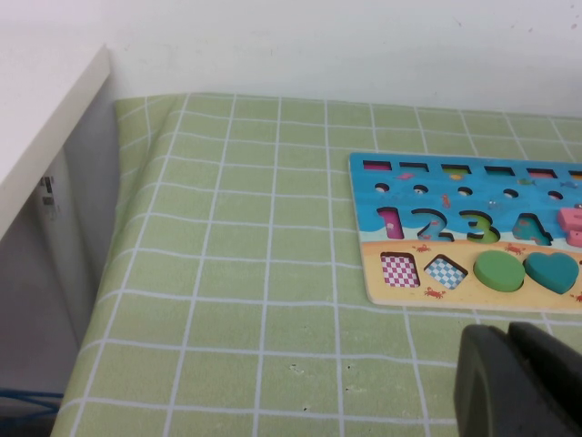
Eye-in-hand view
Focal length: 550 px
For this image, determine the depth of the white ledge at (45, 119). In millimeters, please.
approximately 456 millimeters

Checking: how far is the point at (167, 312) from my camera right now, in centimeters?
approximately 38.3 centimeters

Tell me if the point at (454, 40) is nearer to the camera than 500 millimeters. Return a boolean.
false

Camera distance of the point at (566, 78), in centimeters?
approximately 64.9 centimeters

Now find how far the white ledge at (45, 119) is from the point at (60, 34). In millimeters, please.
approximately 175 millimeters

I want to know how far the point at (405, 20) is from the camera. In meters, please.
approximately 0.591 meters

